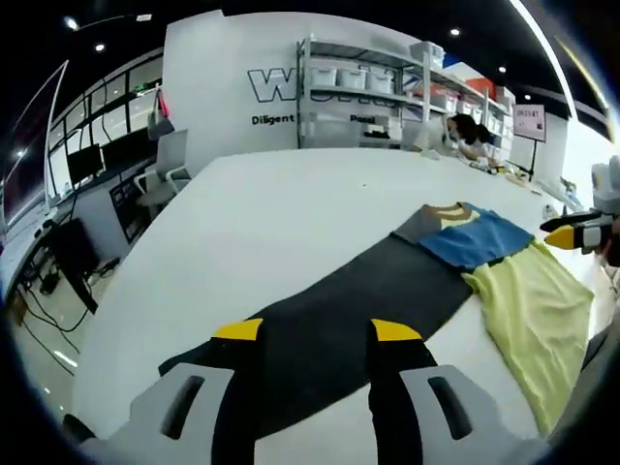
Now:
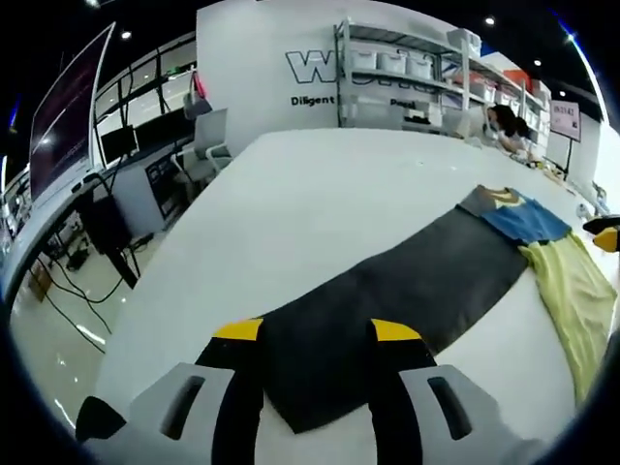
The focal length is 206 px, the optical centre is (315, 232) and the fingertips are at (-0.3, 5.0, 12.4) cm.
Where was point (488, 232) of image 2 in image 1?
[425, 260]
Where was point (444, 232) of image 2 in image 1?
[367, 268]
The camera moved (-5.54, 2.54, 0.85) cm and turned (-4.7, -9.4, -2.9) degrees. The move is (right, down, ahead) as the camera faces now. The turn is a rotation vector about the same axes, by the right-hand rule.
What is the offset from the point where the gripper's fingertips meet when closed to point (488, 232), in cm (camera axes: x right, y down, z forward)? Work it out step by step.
Same point in image 1: (425, 260)
Lens distortion: too large to triangulate
Depth by eye ≈ 19.9 cm
Right of the camera ≈ 22.8 cm
Down from the camera ≈ 0.0 cm
Offset = (right, down, depth) - fingertips = (22.8, 0.0, 19.9) - (-0.3, 5.0, 12.4) = (23.1, -5.0, 7.5) cm
Between the fingers? no
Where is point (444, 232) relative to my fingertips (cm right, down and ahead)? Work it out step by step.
Same point in image 1: (367, 268)
Lens distortion: too large to triangulate
Depth by eye ≈ 20.7 cm
Right of the camera ≈ 15.1 cm
Down from the camera ≈ 0.1 cm
Offset = (right, down, depth) - fingertips = (15.1, 0.1, 20.7) - (-0.3, 5.0, 12.4) = (15.4, -4.9, 8.3) cm
Between the fingers? no
